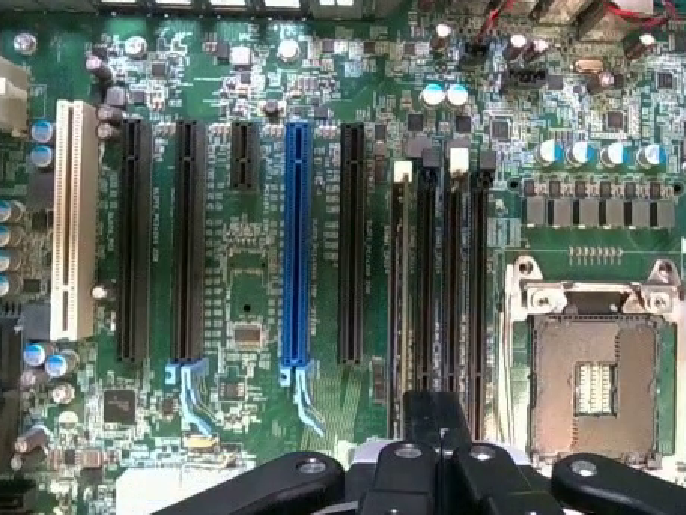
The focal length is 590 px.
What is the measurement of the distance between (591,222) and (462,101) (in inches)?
2.67

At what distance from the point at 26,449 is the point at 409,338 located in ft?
0.474

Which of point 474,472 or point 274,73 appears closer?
point 474,472

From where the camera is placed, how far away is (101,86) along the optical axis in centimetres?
23.1

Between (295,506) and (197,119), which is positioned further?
(197,119)

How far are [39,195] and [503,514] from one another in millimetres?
205

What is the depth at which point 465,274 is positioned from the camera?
22.5 cm

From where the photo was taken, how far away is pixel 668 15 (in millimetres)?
221

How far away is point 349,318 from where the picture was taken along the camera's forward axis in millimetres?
220

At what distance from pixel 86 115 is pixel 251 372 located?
113 millimetres

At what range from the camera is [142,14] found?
23.2 cm

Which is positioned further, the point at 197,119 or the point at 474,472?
the point at 197,119

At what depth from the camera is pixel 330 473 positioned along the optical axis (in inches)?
4.10

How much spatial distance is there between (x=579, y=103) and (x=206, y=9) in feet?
0.491

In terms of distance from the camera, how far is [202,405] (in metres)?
0.231

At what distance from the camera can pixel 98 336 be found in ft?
0.761

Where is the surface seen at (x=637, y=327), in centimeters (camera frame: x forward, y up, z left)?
(22.4, -2.8, -11.5)

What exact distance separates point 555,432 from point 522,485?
141 mm

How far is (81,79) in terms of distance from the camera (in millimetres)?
231

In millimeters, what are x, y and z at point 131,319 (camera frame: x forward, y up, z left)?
(222, -23, 77)

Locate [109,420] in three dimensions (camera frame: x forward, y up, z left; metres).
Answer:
(0.231, -0.062, 0.088)
